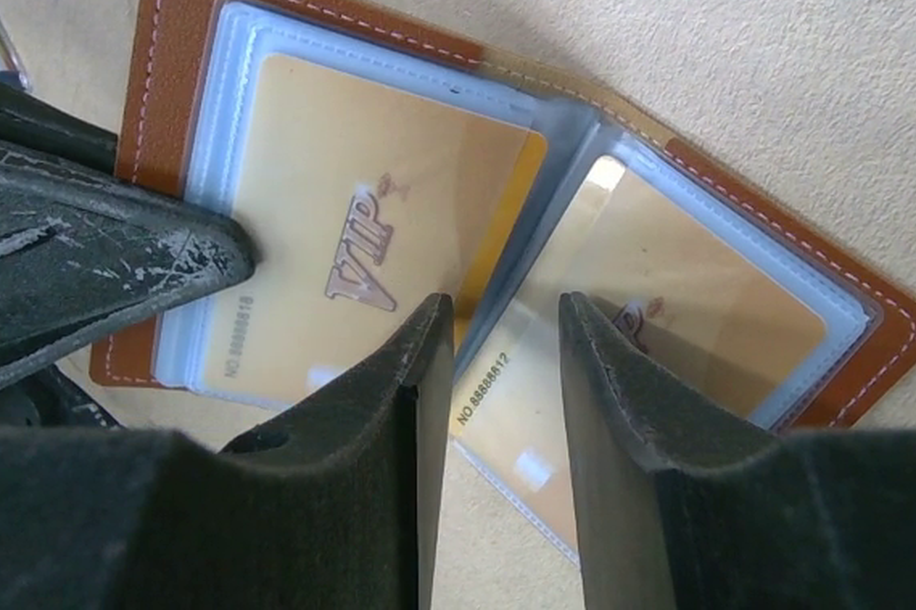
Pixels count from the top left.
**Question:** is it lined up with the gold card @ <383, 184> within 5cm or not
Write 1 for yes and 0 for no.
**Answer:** 1

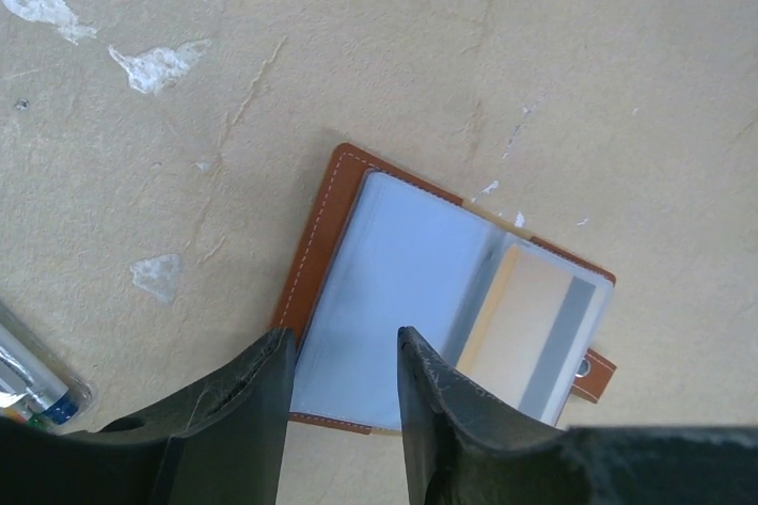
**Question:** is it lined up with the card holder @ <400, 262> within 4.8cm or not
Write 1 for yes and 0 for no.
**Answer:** 1

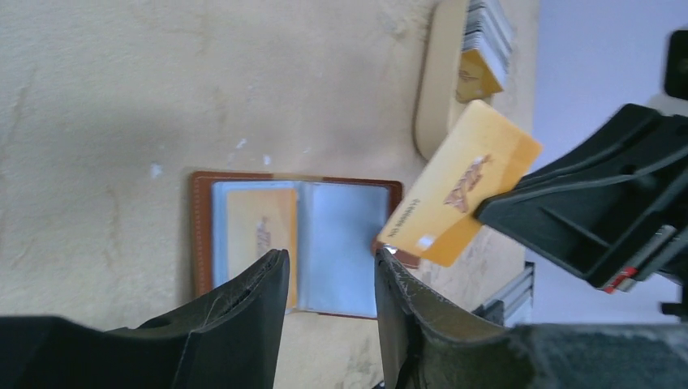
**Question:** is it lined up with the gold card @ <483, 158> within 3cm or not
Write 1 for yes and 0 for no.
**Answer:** 0

